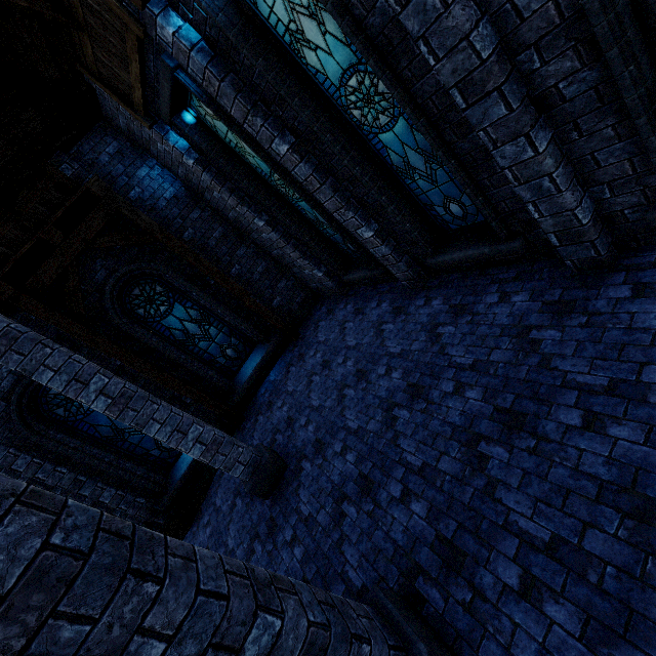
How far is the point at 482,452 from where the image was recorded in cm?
357

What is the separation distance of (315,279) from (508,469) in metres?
7.13

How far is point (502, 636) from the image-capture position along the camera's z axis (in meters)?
2.58

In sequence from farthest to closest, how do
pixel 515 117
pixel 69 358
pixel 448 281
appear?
pixel 448 281 > pixel 69 358 > pixel 515 117

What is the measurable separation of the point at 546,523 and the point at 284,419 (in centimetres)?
548

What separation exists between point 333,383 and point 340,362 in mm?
537

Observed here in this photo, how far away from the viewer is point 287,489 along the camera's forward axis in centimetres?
581

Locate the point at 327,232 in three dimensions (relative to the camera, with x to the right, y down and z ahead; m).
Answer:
(-0.01, -2.23, 7.63)

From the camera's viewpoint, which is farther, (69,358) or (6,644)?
(69,358)

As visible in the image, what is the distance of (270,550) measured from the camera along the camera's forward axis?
5.20 m

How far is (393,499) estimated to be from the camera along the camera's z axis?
13.3ft

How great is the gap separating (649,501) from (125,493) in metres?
9.90

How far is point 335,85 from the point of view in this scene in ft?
13.9

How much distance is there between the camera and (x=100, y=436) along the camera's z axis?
8.37 meters

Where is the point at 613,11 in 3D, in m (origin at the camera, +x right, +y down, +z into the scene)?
(1.96, -2.17, 2.25)

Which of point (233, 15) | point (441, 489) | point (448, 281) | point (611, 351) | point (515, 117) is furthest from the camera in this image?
point (448, 281)

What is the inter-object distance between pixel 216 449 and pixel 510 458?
178 inches

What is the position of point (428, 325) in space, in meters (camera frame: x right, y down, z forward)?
(1.71, -0.04, 5.55)

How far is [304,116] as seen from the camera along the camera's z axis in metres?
4.47

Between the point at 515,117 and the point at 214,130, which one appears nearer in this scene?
the point at 515,117

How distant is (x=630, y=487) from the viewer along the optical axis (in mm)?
2533

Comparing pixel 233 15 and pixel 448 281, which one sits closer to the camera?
pixel 233 15

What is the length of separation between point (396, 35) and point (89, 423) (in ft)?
32.4
